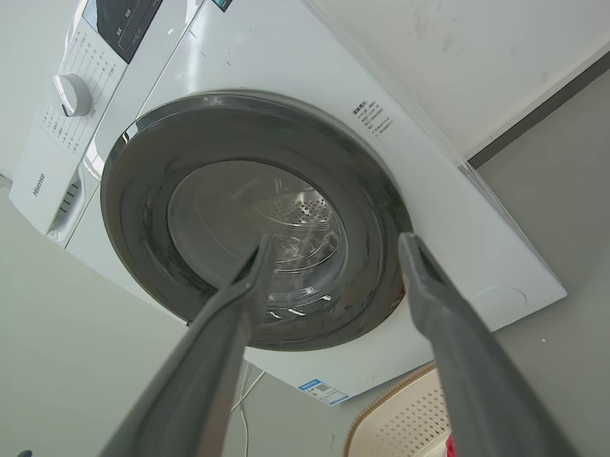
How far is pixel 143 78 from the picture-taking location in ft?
1.40

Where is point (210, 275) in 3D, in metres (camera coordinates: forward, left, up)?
(0.625, 0.182, -0.091)

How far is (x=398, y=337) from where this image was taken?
24.67 inches

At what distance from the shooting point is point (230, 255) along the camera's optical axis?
24.61 inches

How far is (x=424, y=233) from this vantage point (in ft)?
1.55

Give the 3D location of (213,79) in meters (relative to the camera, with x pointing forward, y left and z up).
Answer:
(0.406, 0.116, 0.189)

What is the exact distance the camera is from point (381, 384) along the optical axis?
760 mm

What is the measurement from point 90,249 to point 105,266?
4.2cm

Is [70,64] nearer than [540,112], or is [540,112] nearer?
[70,64]

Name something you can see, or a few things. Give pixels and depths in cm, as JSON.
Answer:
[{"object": "door", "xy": [246, 215], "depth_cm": 57.5}]

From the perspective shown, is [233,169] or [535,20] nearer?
[233,169]

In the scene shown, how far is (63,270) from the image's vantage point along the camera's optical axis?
4.357 feet

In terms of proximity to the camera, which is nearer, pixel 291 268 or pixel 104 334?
pixel 291 268

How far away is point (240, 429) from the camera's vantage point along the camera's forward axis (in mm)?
1169

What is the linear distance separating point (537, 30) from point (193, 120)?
917 mm

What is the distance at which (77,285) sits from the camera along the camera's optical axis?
1.34 metres

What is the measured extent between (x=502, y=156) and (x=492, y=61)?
11.03 inches

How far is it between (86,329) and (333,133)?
135.0 centimetres
